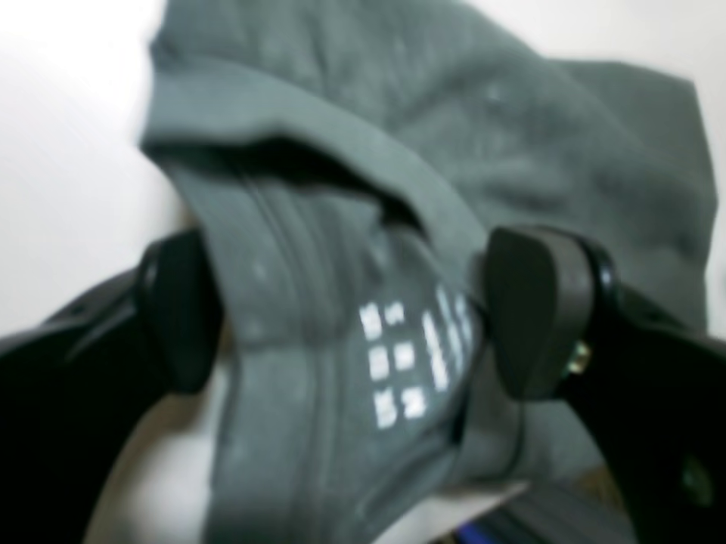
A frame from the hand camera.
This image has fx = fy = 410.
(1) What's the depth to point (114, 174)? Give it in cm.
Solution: 11.8 cm
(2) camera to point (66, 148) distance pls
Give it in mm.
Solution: 113 mm
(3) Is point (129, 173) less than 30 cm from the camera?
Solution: Yep
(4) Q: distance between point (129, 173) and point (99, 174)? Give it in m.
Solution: 0.008 m
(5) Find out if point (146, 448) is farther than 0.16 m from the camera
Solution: Nope
